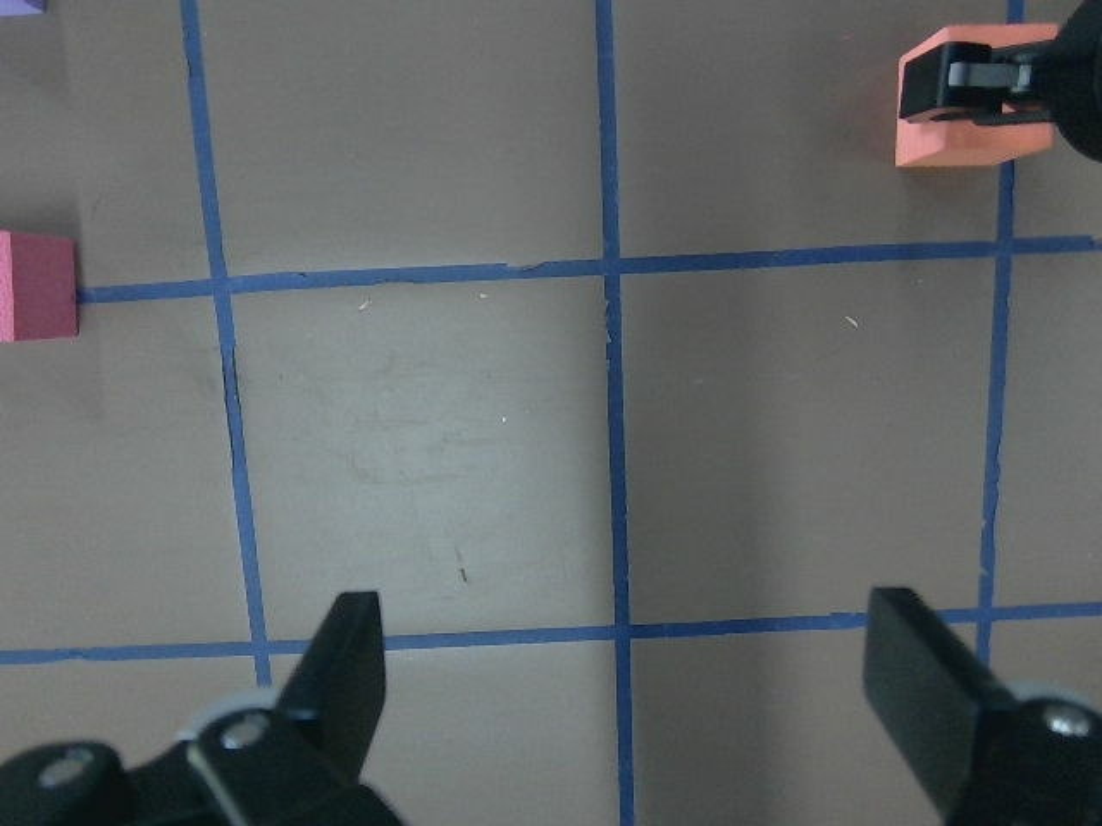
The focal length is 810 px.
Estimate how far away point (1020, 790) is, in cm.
8.2
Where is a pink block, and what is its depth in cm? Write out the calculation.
Location: (37, 262)
Endpoints: (38, 236), (38, 338)
Size in pixels = 338 - 236 = 102 px
Actual size ≈ 5.7 cm
Distance = focal length * actual size / size in pixels = 810 * 5.7 / 102 = 45.3 cm
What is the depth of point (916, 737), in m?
0.122
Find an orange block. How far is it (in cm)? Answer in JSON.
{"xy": [935, 141], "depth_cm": 43.0}
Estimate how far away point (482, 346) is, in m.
0.498
